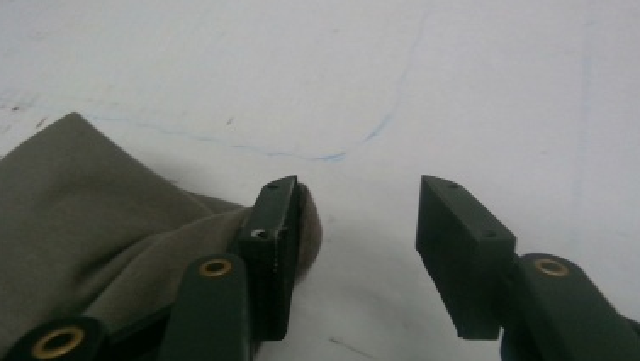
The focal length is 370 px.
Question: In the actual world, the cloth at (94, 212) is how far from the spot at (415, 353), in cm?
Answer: 11.6cm.

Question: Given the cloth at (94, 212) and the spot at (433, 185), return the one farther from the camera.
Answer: The cloth at (94, 212).

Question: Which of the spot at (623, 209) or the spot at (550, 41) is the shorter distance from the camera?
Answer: The spot at (623, 209).

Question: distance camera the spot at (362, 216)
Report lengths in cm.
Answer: 13.8cm.

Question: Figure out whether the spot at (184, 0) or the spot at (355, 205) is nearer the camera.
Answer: The spot at (355, 205).

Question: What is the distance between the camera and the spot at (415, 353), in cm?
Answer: 11.0cm.

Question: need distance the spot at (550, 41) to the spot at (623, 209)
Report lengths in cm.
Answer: 8.2cm.

